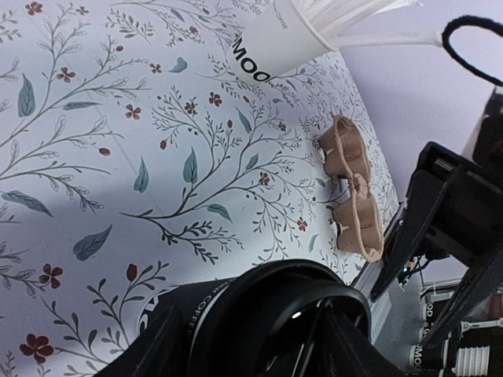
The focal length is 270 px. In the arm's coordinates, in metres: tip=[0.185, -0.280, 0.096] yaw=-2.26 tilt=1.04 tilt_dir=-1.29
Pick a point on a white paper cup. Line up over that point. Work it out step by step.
White paper cup: pixel (280, 41)
Spot straight below the gripper: (250, 320)
Offset right in the picture ~ 0.071 m
Offset up in the picture ~ 0.231 m
Picture right, in the arm's axes = (cos(yaw), sin(yaw)) = (cos(-2.26), sin(-2.26)) = (-0.636, -0.772)
Picture up, in the arm's axes = (-sin(yaw), cos(yaw)) = (0.772, -0.636)
Move = offset right * picture right + offset up * picture up = 0.071 * (-0.636, -0.772) + 0.231 * (0.772, -0.636) = (0.133, -0.202) m
Target = tip + move = (0.185, -0.280) + (0.133, -0.202) = (0.318, -0.482) m
Distance to move = sqrt(0.133**2 + (-0.202)**2) = 0.242 m
Lined up already (within 0.02 m)? 0.242 >= 0.02, so no
